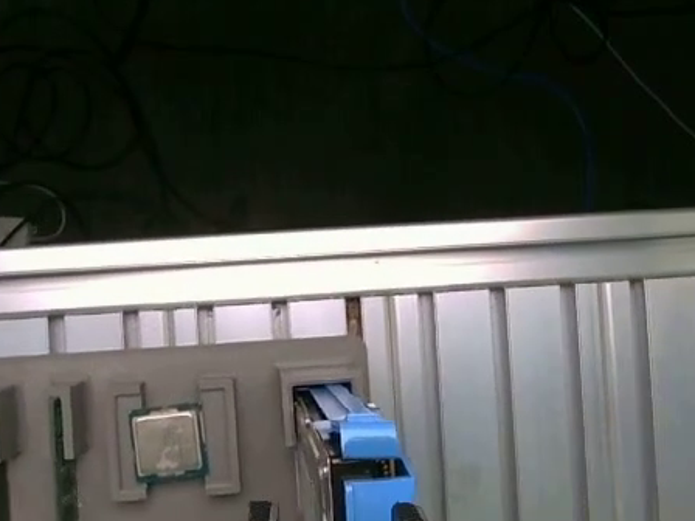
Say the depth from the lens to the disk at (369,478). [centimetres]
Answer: 16.9 cm
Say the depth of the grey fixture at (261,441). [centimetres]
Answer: 31.1 cm
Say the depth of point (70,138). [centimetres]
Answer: 112.3 cm
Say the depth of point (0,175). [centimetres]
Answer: 110.5 cm
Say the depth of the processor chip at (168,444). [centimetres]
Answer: 29.5 cm
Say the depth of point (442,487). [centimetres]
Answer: 33.1 cm
